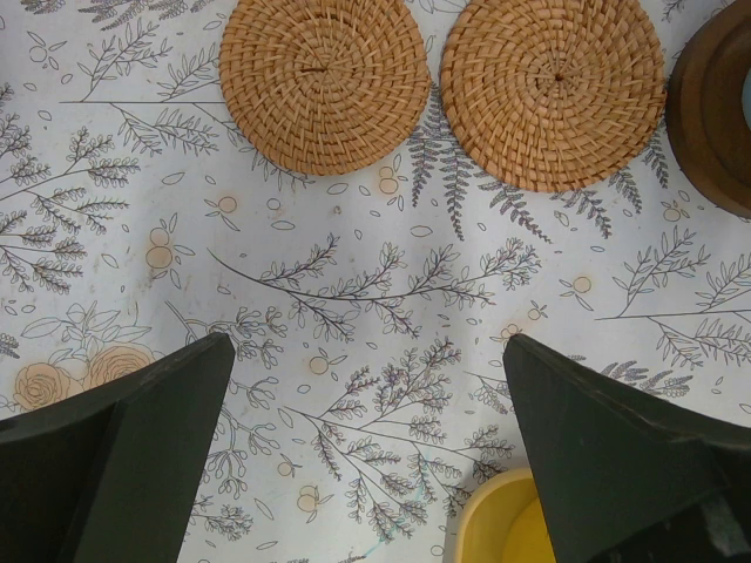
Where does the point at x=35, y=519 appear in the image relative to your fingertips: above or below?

The point at x=35, y=519 appears below the fingertips in the image.

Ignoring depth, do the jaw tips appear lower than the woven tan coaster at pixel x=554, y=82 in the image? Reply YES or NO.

YES.

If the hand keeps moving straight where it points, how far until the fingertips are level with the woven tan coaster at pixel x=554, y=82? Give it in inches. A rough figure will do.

Projected onto the approach axis, the distance from the fingertips to the woven tan coaster at pixel x=554, y=82 comes to 5in.

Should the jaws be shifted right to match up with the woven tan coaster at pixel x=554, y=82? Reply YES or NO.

YES

